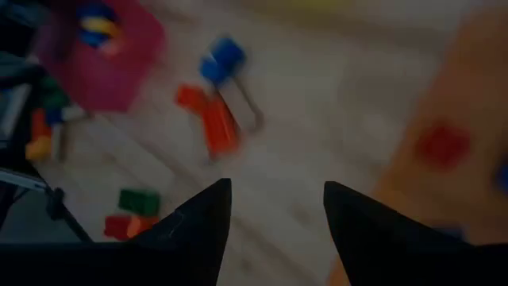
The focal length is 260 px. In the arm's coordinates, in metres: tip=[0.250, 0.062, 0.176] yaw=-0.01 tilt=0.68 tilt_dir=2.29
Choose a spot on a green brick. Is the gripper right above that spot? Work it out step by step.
Green brick: at (140, 201)
Going straight down, the gripper lands at: (350, 181)
Error right in the picture: about -0.290 m
Error up in the picture: about -0.031 m
Picture right, in the arm's axes = (cos(yaw), sin(yaw)) = (cos(-0.01), sin(-0.01)) = (1.000, -0.010)
Picture up, in the arm's axes = (-sin(yaw), cos(yaw)) = (0.010, 1.000)
Move = error right * picture right + error up * picture up = -0.290 * (1.000, -0.010) + (-0.031) * (0.010, 1.000) = (-0.290, -0.028) m
New position = tip + move = (0.250, 0.062) + (-0.290, -0.028) = (-0.040, 0.034) m
Length of the move = sqrt((-0.290)^2 + (-0.028)^2) = 0.291 m
Lined up (within 0.02 m)? 0.291 >= 0.02, so no
